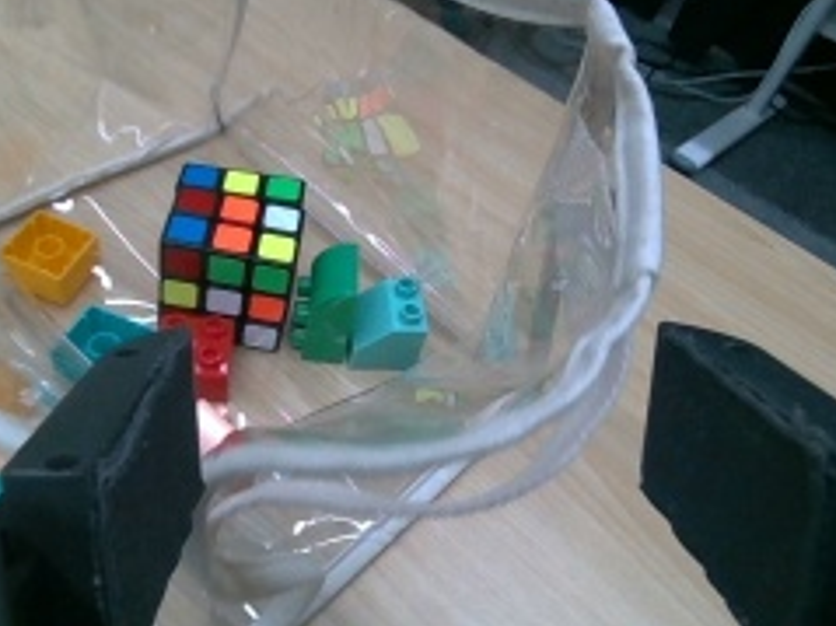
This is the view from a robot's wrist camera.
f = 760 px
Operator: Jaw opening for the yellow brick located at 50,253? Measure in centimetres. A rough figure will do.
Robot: 4 centimetres.
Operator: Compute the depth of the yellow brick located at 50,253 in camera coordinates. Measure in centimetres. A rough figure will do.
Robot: 34 centimetres.
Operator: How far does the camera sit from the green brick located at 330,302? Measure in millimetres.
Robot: 321 millimetres.
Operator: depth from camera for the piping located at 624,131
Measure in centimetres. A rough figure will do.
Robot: 17 centimetres.
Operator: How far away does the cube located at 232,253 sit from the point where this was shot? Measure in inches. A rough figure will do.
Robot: 12 inches.
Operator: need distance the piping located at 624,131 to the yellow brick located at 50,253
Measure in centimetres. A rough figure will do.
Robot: 26 centimetres.
